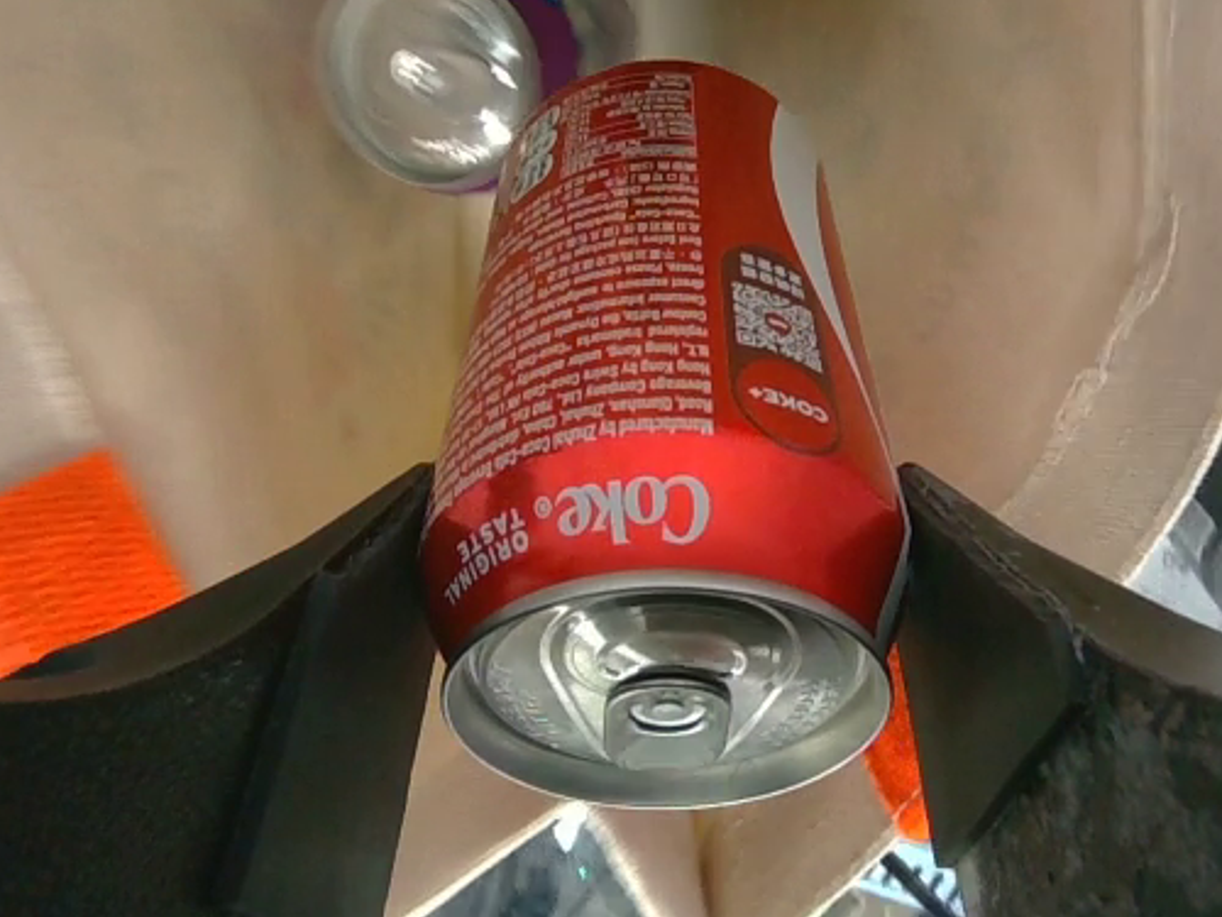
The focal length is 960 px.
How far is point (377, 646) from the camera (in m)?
0.115
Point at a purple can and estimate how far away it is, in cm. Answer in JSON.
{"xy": [450, 33], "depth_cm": 22.1}
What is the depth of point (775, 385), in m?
0.114
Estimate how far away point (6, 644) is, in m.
0.154
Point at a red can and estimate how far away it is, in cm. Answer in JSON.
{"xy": [661, 551], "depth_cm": 10.1}
